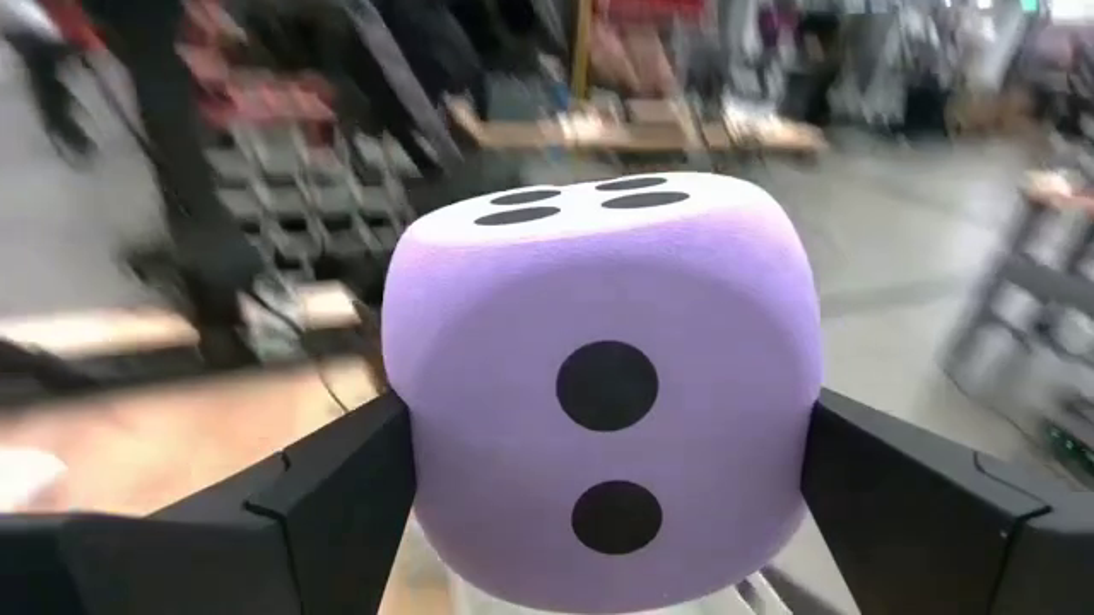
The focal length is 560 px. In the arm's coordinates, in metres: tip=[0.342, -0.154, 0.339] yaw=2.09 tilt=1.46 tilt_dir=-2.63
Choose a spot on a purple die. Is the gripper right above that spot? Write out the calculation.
Purple die: at (602, 316)
Spot straight below the gripper: (602, 405)
Error right in the image ≈ -0.005 m
Error up in the image ≈ -0.010 m (measured in the arm's xy plane; from this camera angle, the point appears above the landing spot)
Image right, in the arm's axes = (cos(yaw), sin(yaw)) = (cos(2.09), sin(2.09)) = (-0.496, 0.868)
Image up, in the arm's axes = (-sin(yaw), cos(yaw)) = (-0.868, -0.496)
Move = error right × image right + error up × image up = -0.005 × (-0.496, 0.868) + (-0.010) × (-0.868, -0.496) = (0.011, 0.001) m
New position = tip + move = (0.342, -0.154) + (0.011, 0.001) = (0.353, -0.153) m
Length of the move = √(0.011² + 0.001²) = 0.011 m
Lined up (within 0.02 m)? 0.011 < 0.02, so yes
